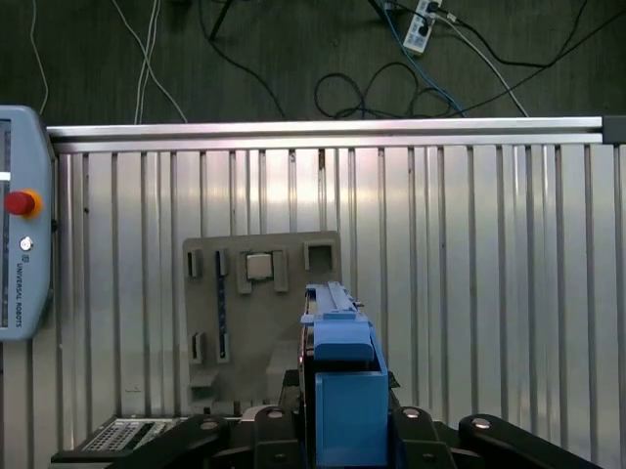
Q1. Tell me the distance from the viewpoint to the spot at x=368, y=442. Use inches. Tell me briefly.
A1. The spot at x=368, y=442 is at a depth of 4 inches.

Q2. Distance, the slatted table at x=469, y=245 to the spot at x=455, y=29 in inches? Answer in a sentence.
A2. The 3D distance between the slatted table at x=469, y=245 and the spot at x=455, y=29 comes to 46 inches.

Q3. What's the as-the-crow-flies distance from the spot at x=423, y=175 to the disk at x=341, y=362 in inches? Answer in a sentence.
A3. The direct distance between the spot at x=423, y=175 and the disk at x=341, y=362 works out to 18 inches.

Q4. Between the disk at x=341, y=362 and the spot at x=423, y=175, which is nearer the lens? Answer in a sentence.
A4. Depth-wise, of the spot at x=423, y=175 and the disk at x=341, y=362, the nearer is the disk at x=341, y=362.

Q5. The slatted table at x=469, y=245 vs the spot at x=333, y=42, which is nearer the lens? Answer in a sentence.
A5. In this photo, of the slatted table at x=469, y=245 and the spot at x=333, y=42, the one closer to the camera is the slatted table at x=469, y=245.

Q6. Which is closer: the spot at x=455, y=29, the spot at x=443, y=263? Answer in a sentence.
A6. Looking at the spot at x=455, y=29 and the spot at x=443, y=263, what sits nearer the lens is the spot at x=443, y=263.

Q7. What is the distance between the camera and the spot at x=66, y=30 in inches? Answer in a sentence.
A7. Seen from the camera, the spot at x=66, y=30 lies at a depth of 55 inches.

